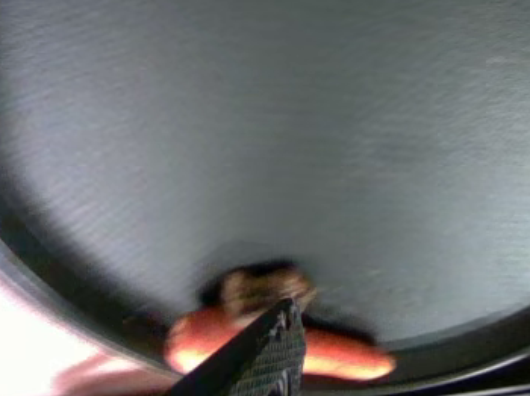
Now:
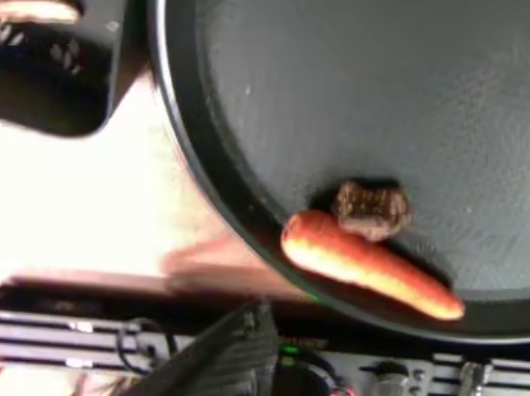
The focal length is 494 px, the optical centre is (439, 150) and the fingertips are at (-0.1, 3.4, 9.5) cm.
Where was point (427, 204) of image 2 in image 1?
[328, 276]
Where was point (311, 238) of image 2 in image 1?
[200, 343]
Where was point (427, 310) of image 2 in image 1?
[352, 375]
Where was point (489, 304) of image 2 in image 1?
[421, 348]
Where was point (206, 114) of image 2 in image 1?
[36, 243]
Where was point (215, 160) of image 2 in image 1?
[69, 285]
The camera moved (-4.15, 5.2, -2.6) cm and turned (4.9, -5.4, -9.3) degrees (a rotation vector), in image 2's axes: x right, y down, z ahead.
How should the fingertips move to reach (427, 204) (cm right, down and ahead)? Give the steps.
Match in image 1: (328, 276)
Lens distortion: small
Corrected for the turn = (328, 276) rotated by (-4.9, 5.4, 9.3) degrees = (351, 303)
Shift in y = 303 - 204 = 99 px
Pixels from centre = 303 - 150 = 153 px
Depth = (focal length * move down - pixels from centre * move ahead) / shift = (494 * 5.2 - 153 * (-2.6)) / 99 = (2568.8 - (-397.8)) / 99 = 2966.6 / 99 = 30.0 cm
Right of the camera = (x - centre x) * depth / focal length = (427 - 439) * 30.0 / 494 = -0.7 cm
Down from the camera = (y - centre y) * depth / focal length = (204 - 150) * 30.0 / 494 = 3.3 cm
Offset = (right, down, depth) - fingertips = (-0.7, 3.3, 30.0) - (-0.1, 3.4, 9.5) = (-0.6, -0.1, 20.5) cm
If I closed now, would that point be between the fingertips? no
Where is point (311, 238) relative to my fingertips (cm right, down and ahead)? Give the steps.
Match in image 1: (200, 343)
Lens distortion: small
Corrected for the turn = (200, 343) rotated by (-4.9, 5.4, 9.3) degrees = (217, 346)
Shift in y = 346 - 238 = 108 px
Pixels from centre = 346 - 150 = 196 px
Depth = (focal length * move down - pixels from centre * move ahead) / shift = (494 * 5.2 - 196 * (-2.6)) / 108 = (2568.8 - (-509.6)) / 108 = 3078.4 / 108 = 28.5 cm
Right of the camera = (x - centre x) * depth / focal length = (311 - 439) * 28.5 / 494 = -7.4 cm
Down from the camera = (y - centre y) * depth / focal length = (238 - 150) * 28.5 / 494 = 5.1 cm
Offset = (right, down, depth) - fingertips = (-7.4, 5.1, 28.5) - (-0.1, 3.4, 9.5) = (-7.3, 1.7, 19.0) cm
If I closed now, would that point be between the fingertips? no
